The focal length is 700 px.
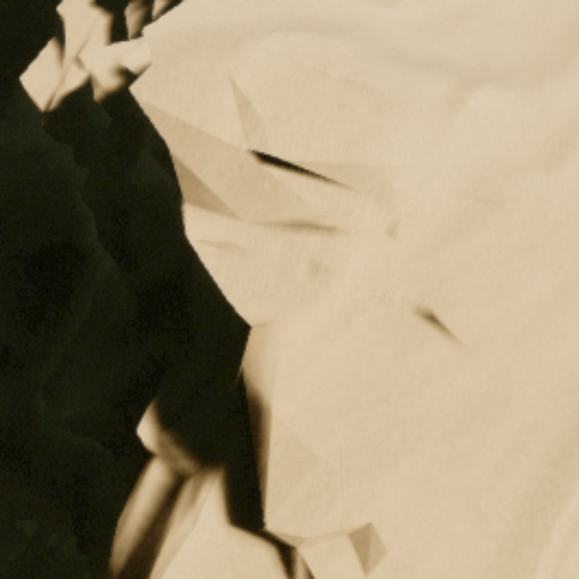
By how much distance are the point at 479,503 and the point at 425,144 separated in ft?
9.13

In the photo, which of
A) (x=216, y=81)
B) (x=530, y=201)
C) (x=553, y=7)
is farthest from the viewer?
(x=553, y=7)

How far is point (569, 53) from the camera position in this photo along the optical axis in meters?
7.36

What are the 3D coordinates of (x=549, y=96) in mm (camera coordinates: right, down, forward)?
(2669, -1987, 6905)

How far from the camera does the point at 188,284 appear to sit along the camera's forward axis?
7.60 meters

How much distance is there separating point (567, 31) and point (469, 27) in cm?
163

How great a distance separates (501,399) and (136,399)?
3812mm

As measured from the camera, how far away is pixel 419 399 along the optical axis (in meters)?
5.81

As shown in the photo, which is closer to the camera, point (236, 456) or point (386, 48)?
point (386, 48)

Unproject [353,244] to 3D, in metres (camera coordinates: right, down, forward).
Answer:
(0.53, -0.41, 5.84)

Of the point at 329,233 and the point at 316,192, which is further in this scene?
the point at 329,233

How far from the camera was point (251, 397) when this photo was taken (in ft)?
19.2

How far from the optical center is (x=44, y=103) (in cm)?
1210

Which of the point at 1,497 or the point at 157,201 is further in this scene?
the point at 1,497

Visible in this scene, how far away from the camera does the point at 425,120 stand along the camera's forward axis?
5521 mm

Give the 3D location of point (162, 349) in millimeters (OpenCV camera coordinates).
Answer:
(-1318, 552, 7474)

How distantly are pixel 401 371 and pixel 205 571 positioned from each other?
2.08m

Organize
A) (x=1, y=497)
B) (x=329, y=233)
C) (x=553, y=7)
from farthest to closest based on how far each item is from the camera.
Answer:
(x=1, y=497) → (x=553, y=7) → (x=329, y=233)

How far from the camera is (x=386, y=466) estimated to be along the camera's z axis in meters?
5.69

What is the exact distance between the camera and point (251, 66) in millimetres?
4628

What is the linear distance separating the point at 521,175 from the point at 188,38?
339 cm

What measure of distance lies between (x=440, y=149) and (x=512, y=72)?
1780 mm

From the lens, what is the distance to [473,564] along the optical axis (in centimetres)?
565
